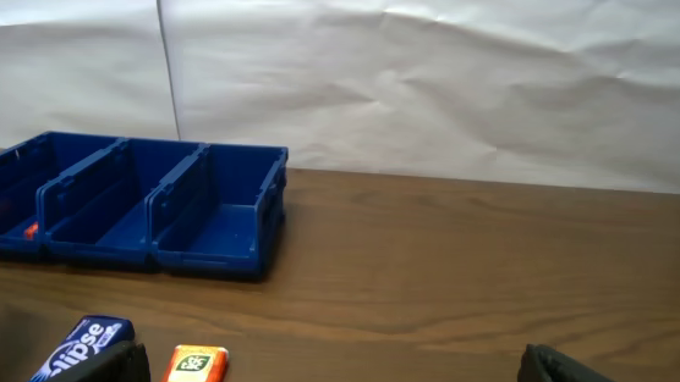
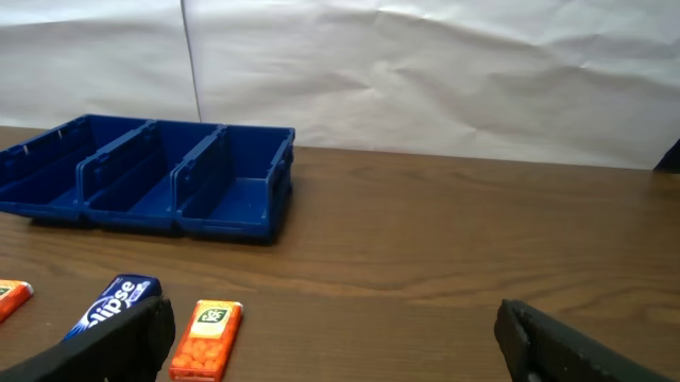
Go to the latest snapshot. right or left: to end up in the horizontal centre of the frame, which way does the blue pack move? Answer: right
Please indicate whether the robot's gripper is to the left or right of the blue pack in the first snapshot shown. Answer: right
